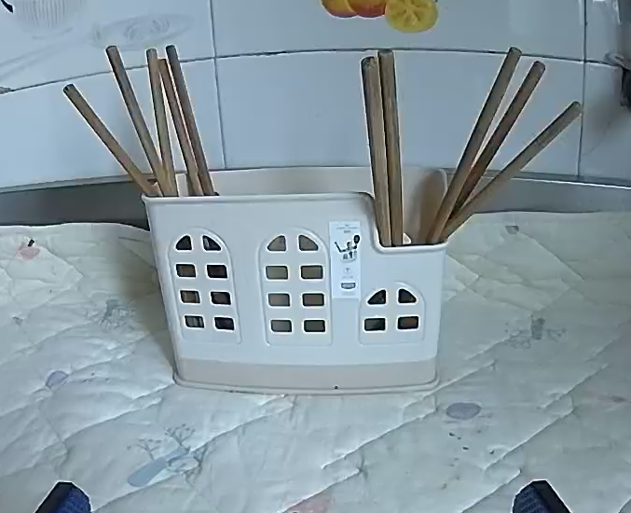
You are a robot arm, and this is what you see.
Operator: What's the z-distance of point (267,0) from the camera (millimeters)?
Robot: The camera is 479 mm from point (267,0).
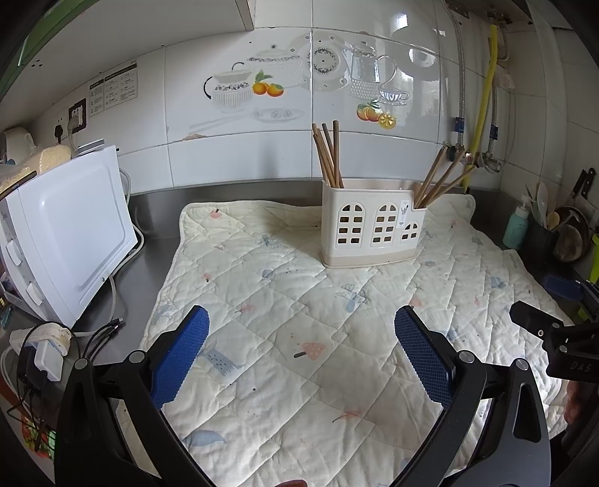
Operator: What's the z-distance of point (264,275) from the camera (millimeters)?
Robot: The camera is 380 mm from point (264,275).
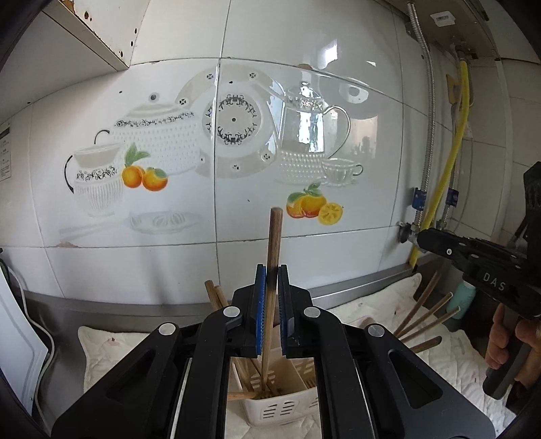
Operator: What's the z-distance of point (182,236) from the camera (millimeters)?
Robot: The camera is 266 mm from point (182,236).
